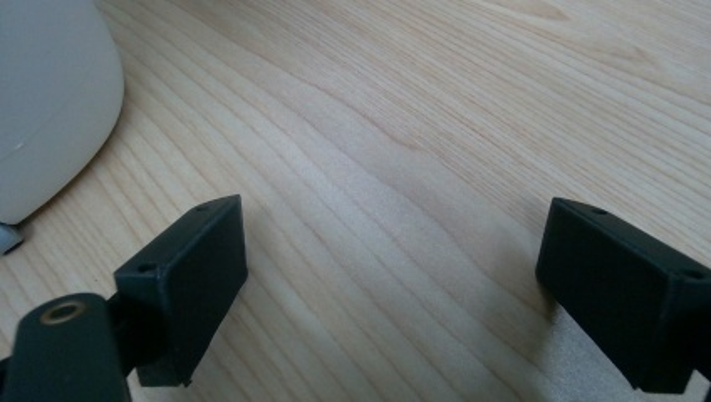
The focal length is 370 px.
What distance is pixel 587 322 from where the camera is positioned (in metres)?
0.075

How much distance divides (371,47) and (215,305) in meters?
0.111

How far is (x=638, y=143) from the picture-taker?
0.120 metres

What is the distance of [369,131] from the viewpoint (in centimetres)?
12.3

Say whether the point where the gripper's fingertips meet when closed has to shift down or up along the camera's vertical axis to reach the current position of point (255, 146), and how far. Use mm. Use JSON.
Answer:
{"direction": "up", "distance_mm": 24}

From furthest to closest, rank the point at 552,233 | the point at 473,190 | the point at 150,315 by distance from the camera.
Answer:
the point at 473,190
the point at 552,233
the point at 150,315

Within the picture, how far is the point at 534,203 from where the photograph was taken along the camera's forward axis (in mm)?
110

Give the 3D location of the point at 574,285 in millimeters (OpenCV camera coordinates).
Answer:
(47, 18, 78)

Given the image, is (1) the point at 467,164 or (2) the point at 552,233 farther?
(1) the point at 467,164

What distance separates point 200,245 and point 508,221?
8.4 cm

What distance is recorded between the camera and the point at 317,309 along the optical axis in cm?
9.7

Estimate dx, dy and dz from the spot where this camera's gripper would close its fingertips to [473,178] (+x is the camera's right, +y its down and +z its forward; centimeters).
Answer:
(2.9, -1.4, 0.2)

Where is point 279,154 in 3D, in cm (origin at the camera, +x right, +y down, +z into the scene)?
(-2.5, -1.5, 11.9)

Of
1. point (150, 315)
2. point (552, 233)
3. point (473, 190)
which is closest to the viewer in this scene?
point (150, 315)

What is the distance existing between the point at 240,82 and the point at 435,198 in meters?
0.082

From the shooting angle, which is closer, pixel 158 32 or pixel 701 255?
pixel 701 255

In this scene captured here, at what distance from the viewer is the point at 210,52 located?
141 mm

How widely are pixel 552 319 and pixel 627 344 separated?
0.031 metres

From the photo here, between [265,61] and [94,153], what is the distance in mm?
67

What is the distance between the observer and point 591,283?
73 millimetres

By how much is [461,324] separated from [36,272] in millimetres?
119

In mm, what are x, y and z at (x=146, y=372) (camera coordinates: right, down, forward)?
(-37, 31, 65)

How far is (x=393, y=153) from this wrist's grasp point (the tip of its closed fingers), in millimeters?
23

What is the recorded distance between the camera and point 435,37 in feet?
0.474

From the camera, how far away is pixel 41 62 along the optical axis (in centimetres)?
9.0

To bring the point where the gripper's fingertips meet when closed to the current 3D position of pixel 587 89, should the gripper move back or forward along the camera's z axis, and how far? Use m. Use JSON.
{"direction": "forward", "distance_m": 0.019}
